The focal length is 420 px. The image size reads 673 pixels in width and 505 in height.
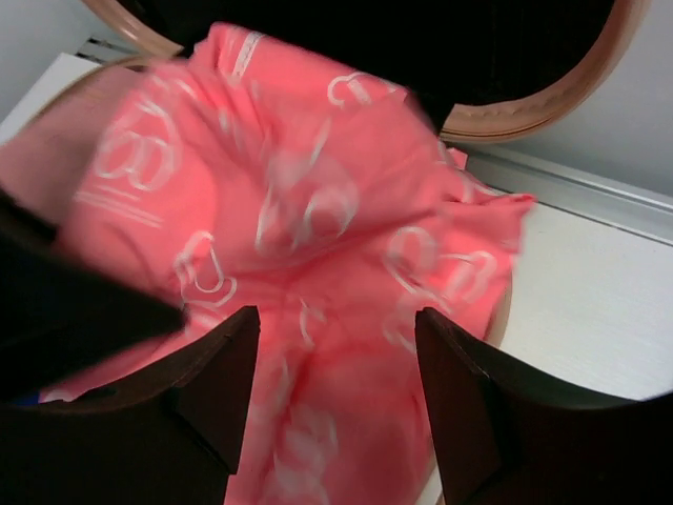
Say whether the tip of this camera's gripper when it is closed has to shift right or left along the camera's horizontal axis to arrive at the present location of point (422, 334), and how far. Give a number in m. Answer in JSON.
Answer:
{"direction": "right", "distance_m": 0.029}

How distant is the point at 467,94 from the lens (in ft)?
0.720

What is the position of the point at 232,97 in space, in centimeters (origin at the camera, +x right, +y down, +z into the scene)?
(-5.4, -7.8, 20.1)

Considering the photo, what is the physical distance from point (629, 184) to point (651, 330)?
13.2 centimetres

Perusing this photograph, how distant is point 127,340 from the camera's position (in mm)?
184

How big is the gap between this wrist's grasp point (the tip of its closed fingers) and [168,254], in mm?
90

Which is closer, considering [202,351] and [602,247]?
[202,351]

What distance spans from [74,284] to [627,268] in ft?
1.142

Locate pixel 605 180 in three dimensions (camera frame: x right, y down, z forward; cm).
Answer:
(22.3, -6.6, 34.9)

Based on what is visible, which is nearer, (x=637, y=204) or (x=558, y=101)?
(x=558, y=101)

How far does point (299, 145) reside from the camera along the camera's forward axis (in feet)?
0.645

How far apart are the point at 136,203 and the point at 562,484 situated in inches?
7.34

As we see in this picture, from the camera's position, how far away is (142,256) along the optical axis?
7.28 inches

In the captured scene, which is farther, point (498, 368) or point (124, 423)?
point (498, 368)

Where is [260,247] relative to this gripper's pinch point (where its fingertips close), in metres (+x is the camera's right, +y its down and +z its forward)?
(-0.037, -0.026, 0.049)

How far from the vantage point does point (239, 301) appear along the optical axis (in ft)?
0.677

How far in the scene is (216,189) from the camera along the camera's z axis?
0.199 meters

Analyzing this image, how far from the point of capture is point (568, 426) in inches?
2.02

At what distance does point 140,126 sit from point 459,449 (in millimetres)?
190

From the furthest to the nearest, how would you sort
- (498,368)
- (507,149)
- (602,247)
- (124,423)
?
(507,149) → (602,247) → (498,368) → (124,423)

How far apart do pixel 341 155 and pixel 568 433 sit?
6.44 inches

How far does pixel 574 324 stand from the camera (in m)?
0.296

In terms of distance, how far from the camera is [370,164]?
0.640 ft

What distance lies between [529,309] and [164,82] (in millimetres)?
278

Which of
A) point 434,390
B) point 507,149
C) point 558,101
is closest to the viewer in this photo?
point 434,390

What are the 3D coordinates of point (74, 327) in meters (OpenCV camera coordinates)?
(-0.113, 0.029, 0.171)

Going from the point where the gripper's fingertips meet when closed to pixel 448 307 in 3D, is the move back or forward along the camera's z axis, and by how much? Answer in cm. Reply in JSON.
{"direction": "forward", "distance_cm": 4.9}
